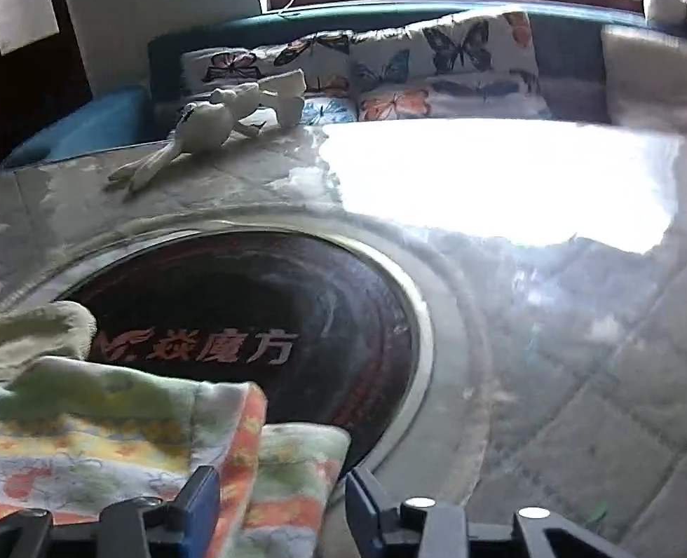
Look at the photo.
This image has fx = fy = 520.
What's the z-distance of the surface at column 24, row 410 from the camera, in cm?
18.8 cm
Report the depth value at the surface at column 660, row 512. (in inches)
5.7 in
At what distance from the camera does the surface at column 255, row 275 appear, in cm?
29.8 cm
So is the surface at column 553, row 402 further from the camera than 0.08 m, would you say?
yes
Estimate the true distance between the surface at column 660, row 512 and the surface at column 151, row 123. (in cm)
184.7 cm
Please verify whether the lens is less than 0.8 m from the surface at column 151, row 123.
no
